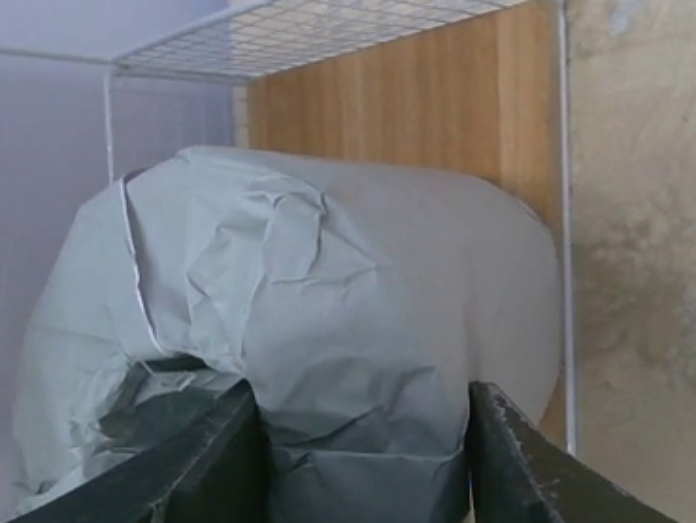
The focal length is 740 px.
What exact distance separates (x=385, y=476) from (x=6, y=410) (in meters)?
0.326

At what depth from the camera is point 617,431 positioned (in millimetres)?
238

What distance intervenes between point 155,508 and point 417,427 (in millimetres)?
50

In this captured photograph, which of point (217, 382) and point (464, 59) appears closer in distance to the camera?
point (217, 382)

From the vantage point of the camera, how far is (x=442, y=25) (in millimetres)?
271

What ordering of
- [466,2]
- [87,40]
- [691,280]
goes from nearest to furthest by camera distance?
[691,280], [466,2], [87,40]

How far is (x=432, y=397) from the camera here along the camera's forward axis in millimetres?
122

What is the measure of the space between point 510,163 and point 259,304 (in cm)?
14.7

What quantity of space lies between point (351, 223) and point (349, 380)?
2.7cm

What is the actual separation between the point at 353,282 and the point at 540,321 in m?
0.112

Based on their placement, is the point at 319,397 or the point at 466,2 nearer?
the point at 319,397

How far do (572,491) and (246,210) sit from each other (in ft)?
0.253

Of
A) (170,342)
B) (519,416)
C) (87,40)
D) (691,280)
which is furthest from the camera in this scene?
(87,40)

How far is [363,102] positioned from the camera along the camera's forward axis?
311mm

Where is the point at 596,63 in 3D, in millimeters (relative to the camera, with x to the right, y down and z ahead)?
(81, -65, 235)

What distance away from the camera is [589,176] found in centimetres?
24.1

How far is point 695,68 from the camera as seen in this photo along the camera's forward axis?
209mm

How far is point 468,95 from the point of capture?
0.862 ft

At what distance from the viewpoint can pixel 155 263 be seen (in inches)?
5.67

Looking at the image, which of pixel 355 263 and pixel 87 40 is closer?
pixel 355 263

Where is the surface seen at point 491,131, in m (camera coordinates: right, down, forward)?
(0.050, -0.046, 0.256)

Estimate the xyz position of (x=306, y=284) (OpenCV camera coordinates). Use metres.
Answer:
(-0.007, 0.004, 0.126)

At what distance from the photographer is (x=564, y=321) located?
0.246 meters
